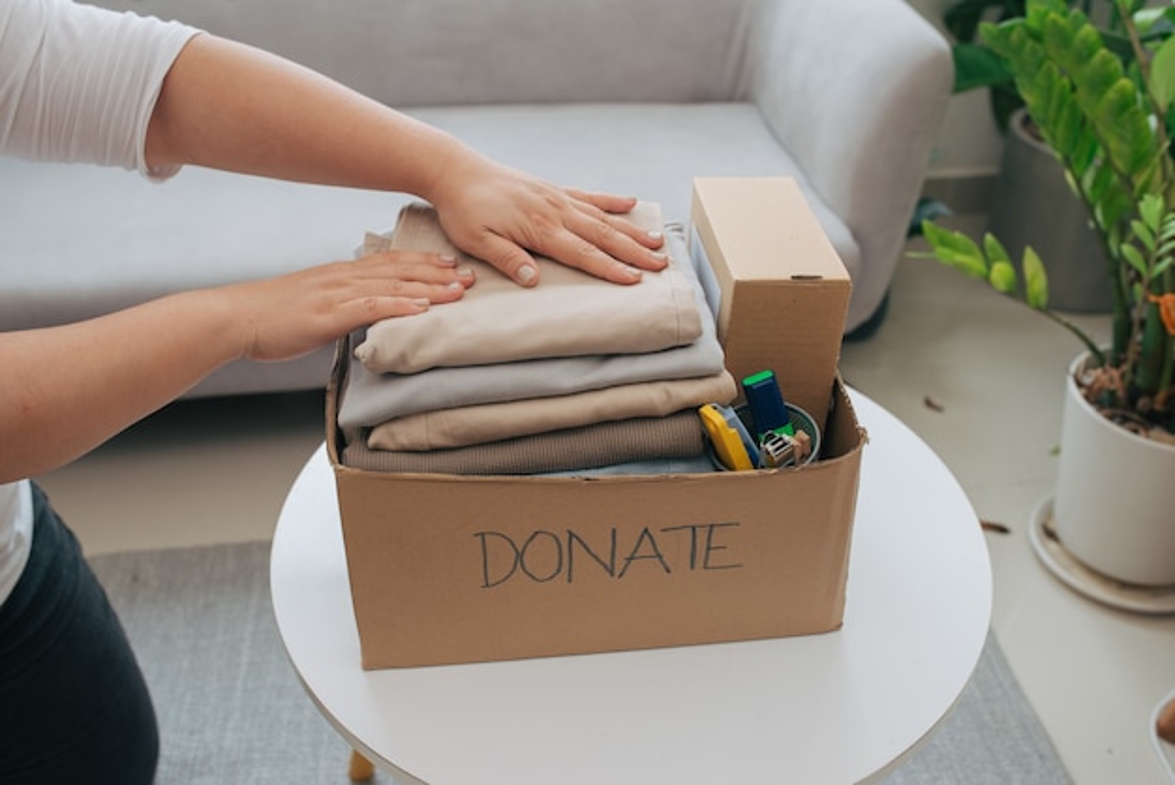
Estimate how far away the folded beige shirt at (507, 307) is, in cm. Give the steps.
Opposite edges: (367, 331), (701, 327)
True span ≈ 22.9 cm
Span in the image = sqrt((701 - 367)^2 + (331 - 327)^2) = 334 px
Focal length ≈ 1040 px
Distance = focal length * true span / span in the image = 1040 * 22.9 / 334 = 71.3 cm
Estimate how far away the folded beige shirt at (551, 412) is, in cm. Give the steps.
Opposite edges: (365, 442), (737, 388)
True span ≈ 25.2 cm
Span in the image = sqrt((737 - 365)^2 + (442 - 388)^2) = 376 px
Distance = focal length * true span / span in the image = 1040 * 25.2 / 376 = 69.7 cm
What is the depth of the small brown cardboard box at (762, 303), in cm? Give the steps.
Opposite edges: (766, 177), (824, 427)
True span ≈ 19.5 cm
Span in the image = sqrt((824 - 766)^2 + (427 - 177)^2) = 257 px
Distance = focal length * true span / span in the image = 1040 * 19.5 / 257 = 78.9 cm
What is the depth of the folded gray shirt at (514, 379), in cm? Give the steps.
Opposite edges: (337, 421), (705, 297)
True span ≈ 26.2 cm
Span in the image = sqrt((705 - 337)^2 + (421 - 297)^2) = 388 px
Distance = focal length * true span / span in the image = 1040 * 26.2 / 388 = 70.2 cm
